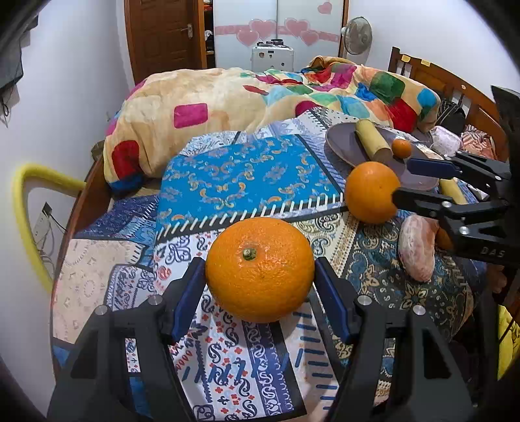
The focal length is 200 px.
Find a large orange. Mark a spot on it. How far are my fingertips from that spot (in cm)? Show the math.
Where the fingertips would meet: at (260, 261), depth ~ 13.1 cm
Large orange: at (260, 261), depth ~ 9.7 cm
Ahead = object depth - fingertip depth = 9.7 - 13.1 = -3.4 cm
Right of the fingertips ~ 0.0 cm
Down from the fingertips ~ -0.9 cm
Straight-line distance = sqrt(ahead**2 + right**2 + down**2) = sqrt((-3.4)**2 + 0.0**2 + (-0.9)**2) = 3.5 cm
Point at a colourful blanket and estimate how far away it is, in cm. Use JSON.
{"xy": [172, 107], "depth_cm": 45.9}
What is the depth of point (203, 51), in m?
1.37
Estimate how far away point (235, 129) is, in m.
0.45
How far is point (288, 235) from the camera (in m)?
0.11
